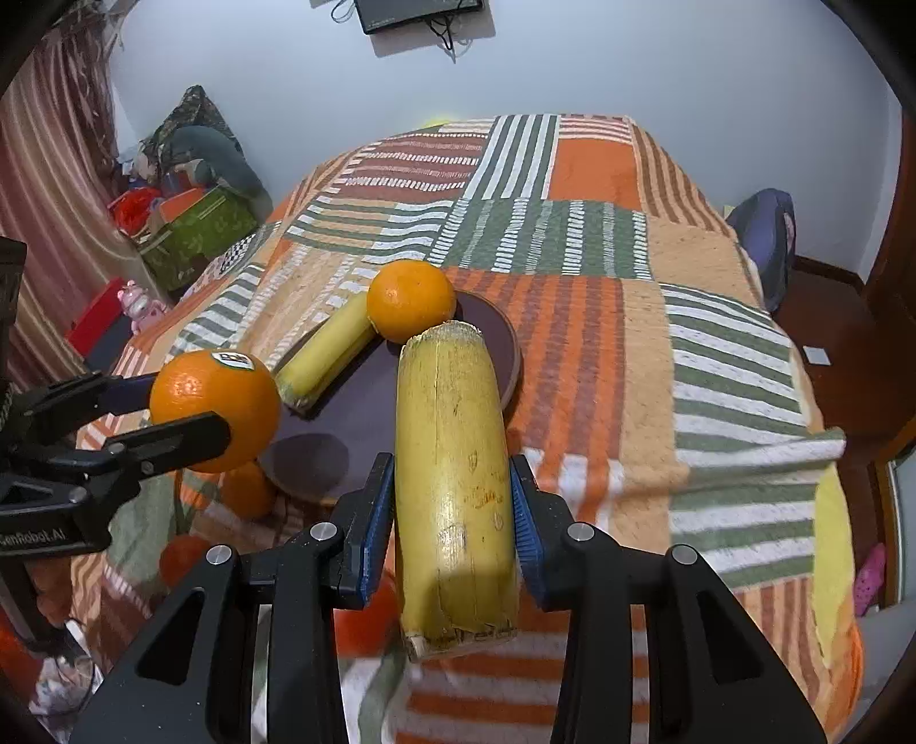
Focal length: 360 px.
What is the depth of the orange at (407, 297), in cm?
25.5
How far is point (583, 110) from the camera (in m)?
0.857
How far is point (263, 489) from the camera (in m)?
0.189
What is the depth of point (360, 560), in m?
0.070
